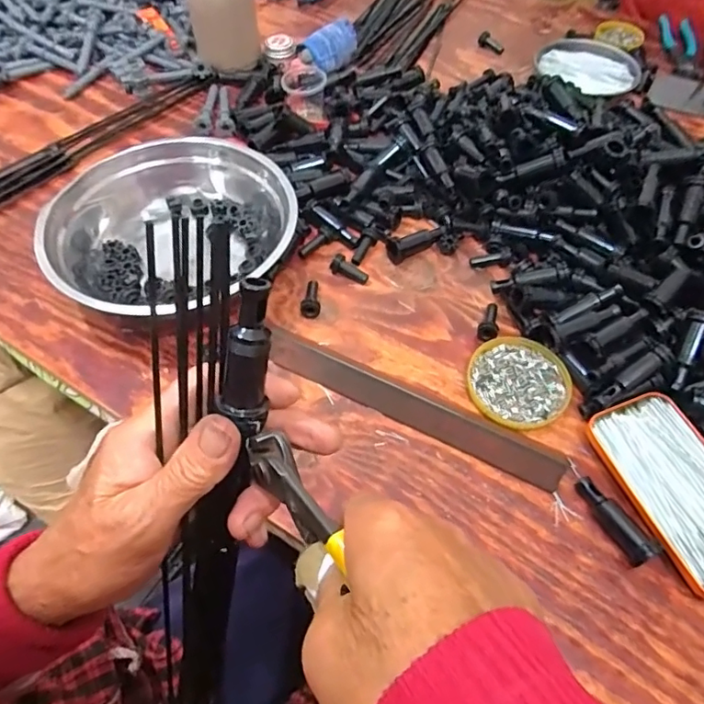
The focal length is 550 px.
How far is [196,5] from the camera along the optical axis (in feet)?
2.218

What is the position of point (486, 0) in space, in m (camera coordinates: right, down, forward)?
(0.214, -0.560, 0.870)

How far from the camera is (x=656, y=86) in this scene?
715 millimetres

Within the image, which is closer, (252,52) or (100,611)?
(100,611)

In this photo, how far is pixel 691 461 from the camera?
414 mm

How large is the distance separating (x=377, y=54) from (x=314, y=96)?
14.5 centimetres

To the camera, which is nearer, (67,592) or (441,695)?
(441,695)

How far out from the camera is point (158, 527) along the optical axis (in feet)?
0.766

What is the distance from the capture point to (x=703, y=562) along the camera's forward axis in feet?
1.231

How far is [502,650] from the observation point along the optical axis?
0.464 ft

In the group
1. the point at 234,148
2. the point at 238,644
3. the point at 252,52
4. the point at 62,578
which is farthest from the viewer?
the point at 252,52

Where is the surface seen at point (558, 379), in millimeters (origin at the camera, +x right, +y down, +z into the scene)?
(175, 23, 463)

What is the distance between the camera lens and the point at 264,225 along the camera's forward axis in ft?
1.872

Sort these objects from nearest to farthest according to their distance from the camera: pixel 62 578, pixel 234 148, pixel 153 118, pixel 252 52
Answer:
pixel 62 578, pixel 234 148, pixel 153 118, pixel 252 52

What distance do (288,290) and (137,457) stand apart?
0.295 meters

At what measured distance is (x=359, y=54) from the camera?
0.745 metres

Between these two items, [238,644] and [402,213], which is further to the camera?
[402,213]

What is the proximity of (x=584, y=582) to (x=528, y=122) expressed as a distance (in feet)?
1.484

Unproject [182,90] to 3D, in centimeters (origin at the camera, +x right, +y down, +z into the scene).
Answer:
(-21.4, -33.0, 68.9)

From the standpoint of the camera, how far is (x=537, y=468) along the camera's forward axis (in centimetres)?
41.6

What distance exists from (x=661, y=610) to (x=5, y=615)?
1.275ft

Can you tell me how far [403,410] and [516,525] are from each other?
120 millimetres

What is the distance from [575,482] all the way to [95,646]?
0.371 metres
